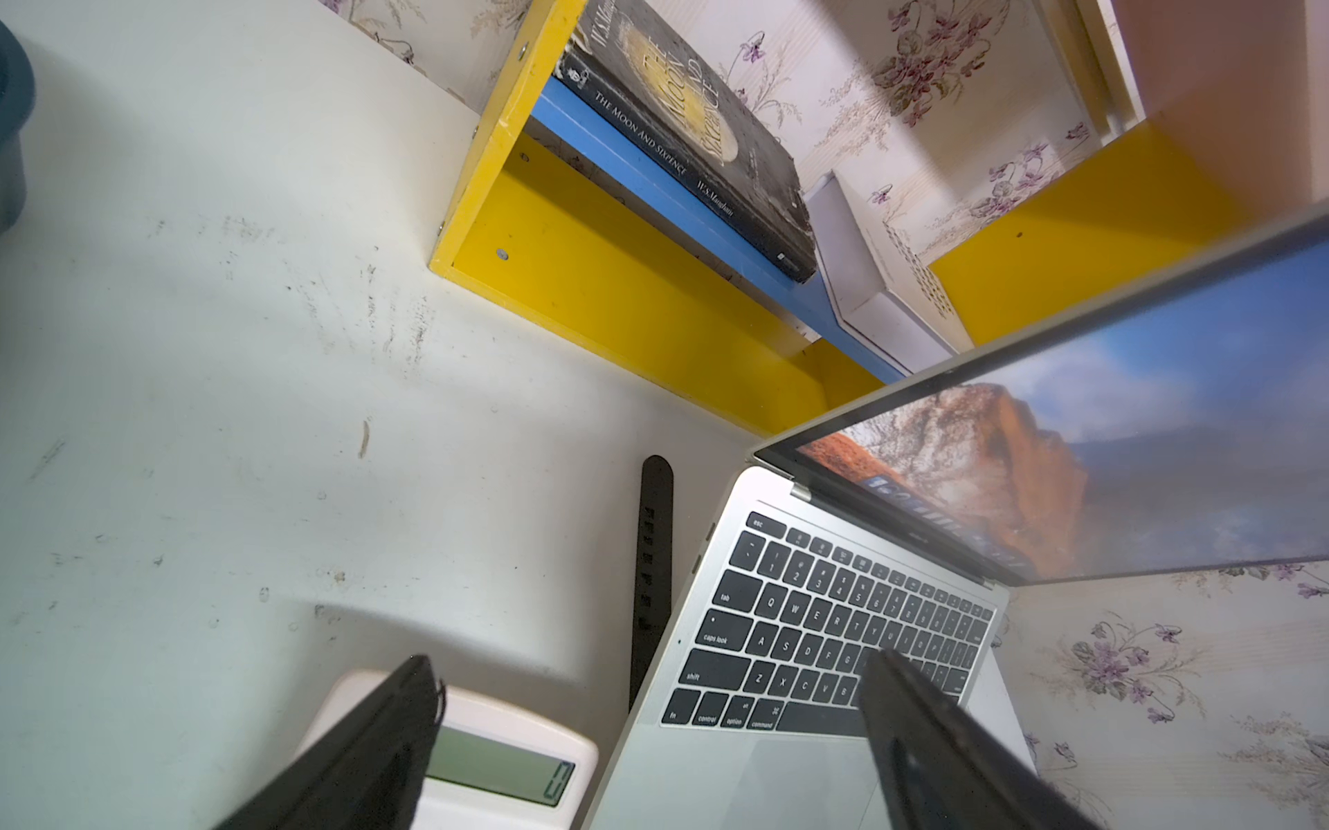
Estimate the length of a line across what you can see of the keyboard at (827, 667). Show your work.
Actual span ≈ 9.8 cm
Opposite edges: (802, 732), (870, 558)
Span in the image = √((870 - 802)² + (732 - 558)²) = 187 px
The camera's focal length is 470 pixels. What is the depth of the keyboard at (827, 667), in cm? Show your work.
Depth = focal length · actual span / span in the image = 470 · 9.8 / 187 = 24.6 cm
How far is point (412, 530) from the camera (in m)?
0.25
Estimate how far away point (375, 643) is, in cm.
21.9
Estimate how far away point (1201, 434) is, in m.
0.17
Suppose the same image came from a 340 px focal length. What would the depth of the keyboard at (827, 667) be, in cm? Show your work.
Depth = focal length · actual span / span in the image = 340 · 9.8 / 187 = 17.8 cm
